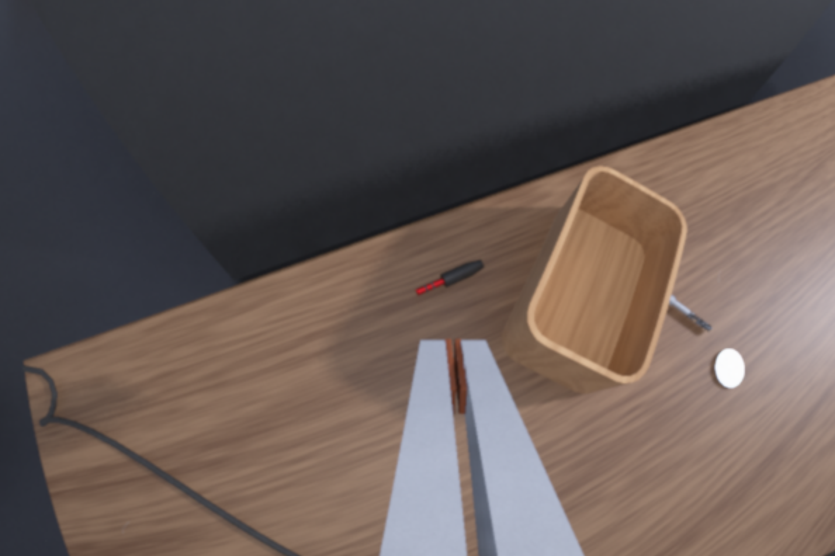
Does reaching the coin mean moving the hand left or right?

right

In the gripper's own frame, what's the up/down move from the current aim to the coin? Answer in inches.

2.4 in down

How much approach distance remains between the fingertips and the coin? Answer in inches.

~2.2 in

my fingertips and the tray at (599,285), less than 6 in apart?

yep

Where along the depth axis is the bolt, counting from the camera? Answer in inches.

~8.6 in

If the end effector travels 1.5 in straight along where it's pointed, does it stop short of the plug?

yep

